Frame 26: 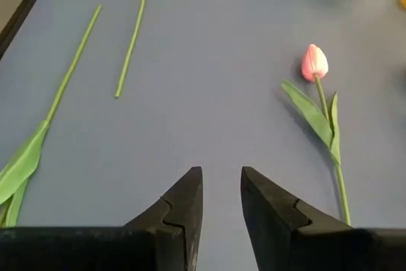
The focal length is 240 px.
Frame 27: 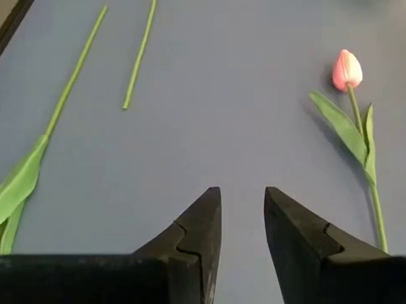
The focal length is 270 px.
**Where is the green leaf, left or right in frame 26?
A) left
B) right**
A

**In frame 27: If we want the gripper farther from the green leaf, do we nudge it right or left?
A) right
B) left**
A

